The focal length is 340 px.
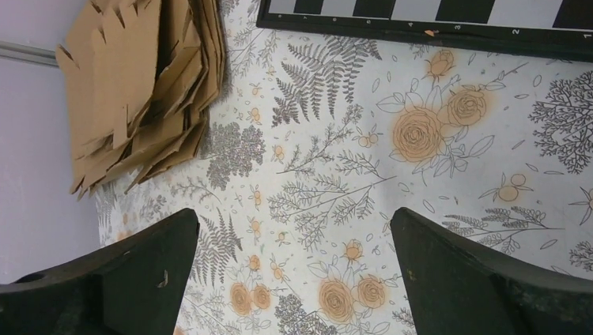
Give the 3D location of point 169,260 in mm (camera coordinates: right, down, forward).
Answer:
(-43, 31, 115)

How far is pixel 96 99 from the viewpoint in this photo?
65.1 centimetres

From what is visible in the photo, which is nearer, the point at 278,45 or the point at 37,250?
the point at 278,45

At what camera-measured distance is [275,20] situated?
34.9cm

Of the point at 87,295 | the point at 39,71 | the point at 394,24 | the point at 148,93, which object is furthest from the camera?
the point at 39,71

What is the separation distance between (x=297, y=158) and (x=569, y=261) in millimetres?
234

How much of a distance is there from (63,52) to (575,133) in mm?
944

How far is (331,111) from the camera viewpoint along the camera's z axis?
1.074 ft

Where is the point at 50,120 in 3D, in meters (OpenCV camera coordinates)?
(-0.592, -0.113, 0.818)

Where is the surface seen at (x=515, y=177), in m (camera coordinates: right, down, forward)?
(0.147, 0.007, 0.226)

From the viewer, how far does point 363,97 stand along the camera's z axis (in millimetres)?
304

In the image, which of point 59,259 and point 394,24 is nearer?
point 394,24

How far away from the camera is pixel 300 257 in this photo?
1.159ft

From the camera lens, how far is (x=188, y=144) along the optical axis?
447 millimetres

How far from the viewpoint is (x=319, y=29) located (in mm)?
312

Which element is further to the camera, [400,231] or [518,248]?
[518,248]

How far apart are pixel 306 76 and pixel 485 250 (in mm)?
282

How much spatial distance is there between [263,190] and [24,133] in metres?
0.707

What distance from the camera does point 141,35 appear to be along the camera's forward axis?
1.743ft

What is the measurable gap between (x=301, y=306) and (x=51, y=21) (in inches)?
32.55

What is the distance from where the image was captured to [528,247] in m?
0.221

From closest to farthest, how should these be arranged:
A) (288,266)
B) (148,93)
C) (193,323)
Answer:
(288,266), (148,93), (193,323)

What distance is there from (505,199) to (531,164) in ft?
0.091
